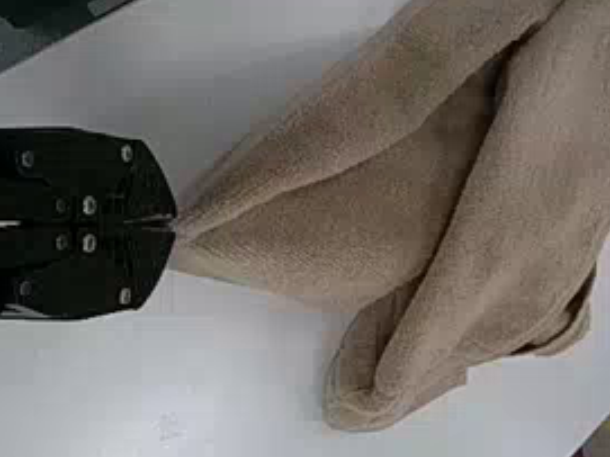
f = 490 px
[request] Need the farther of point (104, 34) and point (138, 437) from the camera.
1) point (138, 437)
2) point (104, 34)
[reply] 1
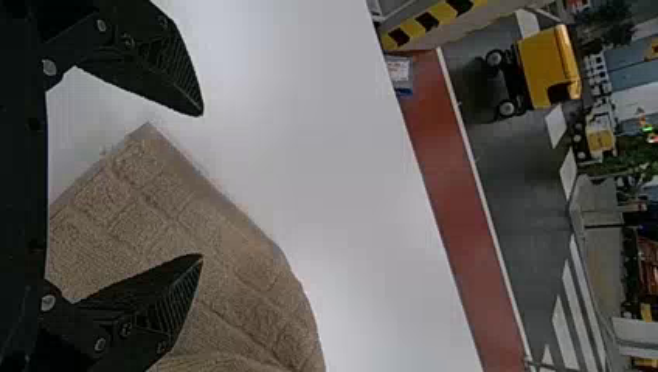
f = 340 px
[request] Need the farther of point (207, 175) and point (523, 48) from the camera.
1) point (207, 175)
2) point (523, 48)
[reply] 2
